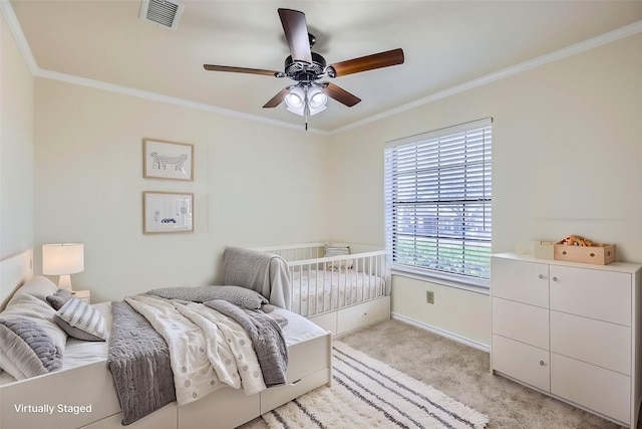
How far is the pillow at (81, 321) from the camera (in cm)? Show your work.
Endpoints: (56, 311), (107, 338)
Real size: about 33.1 cm
Apparent size = sqrt((107 - 56)^2 + (338 - 311)^2) = 58 px
Focal length: about 290 px
Depth = focal length * real size / apparent size = 290 * 33.1 / 58 = 165.5 cm
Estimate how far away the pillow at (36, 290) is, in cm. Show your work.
Endpoints: (10, 305), (46, 277)
Real size: about 30.3 cm
Apparent size = sqrt((46 - 10)^2 + (305 - 277)^2) = 46 px
Depth = focal length * real size / apparent size = 290 * 30.3 / 46 = 191.0 cm
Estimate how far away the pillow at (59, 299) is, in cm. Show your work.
Endpoints: (52, 307), (69, 291)
Real size: about 14.7 cm
Apparent size = sqrt((69 - 52)^2 + (307 - 291)^2) = 23 px
Depth = focal length * real size / apparent size = 290 * 14.7 / 23 = 185.3 cm
